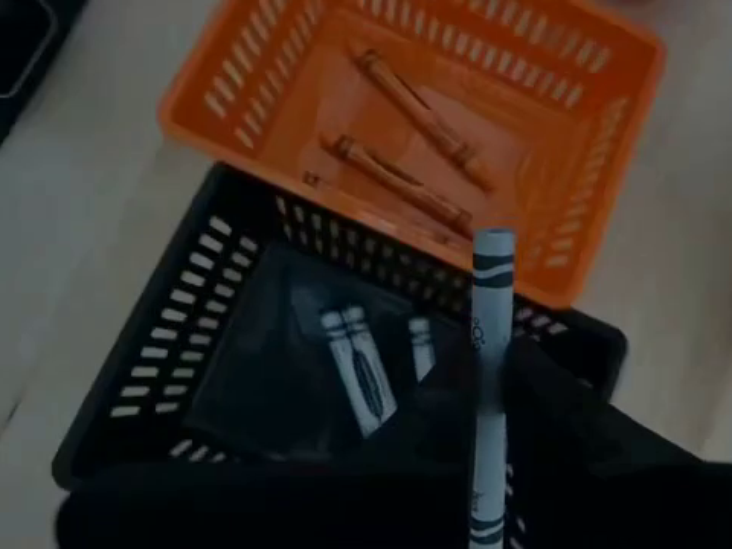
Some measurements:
Figure out the distance from the fingertips to the grey-white crayon located at (485, 353). Roughly is fine. Write numbers in words. eleven millimetres
What distance along the pointing axis separates the jaws from the black tray located at (147, 382)? Roughly is fine. Write numbers in words. forty-five millimetres
The black tray located at (147, 382): does the gripper go up or down in its camera picture to point straight at it? down
